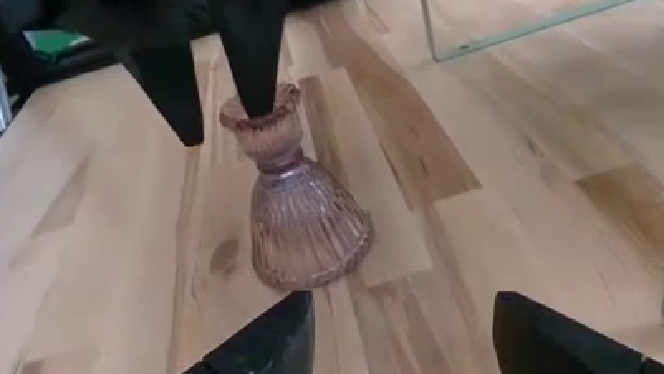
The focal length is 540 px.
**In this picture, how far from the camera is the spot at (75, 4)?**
25.9 centimetres

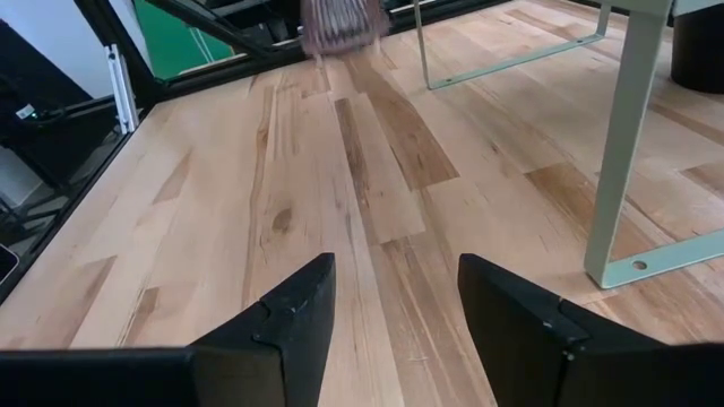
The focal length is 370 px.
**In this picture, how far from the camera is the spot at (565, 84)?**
38.4 centimetres

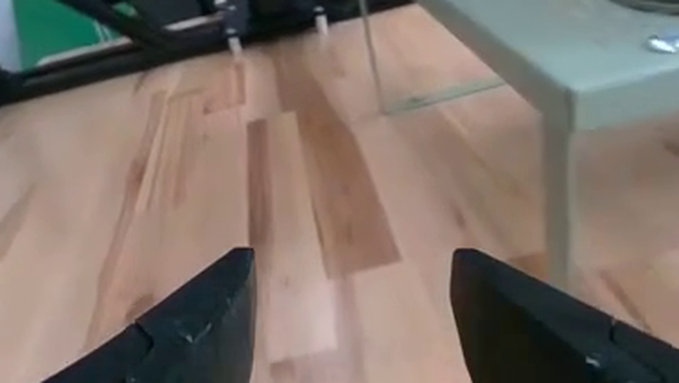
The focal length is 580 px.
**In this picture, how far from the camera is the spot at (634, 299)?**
27.7 centimetres

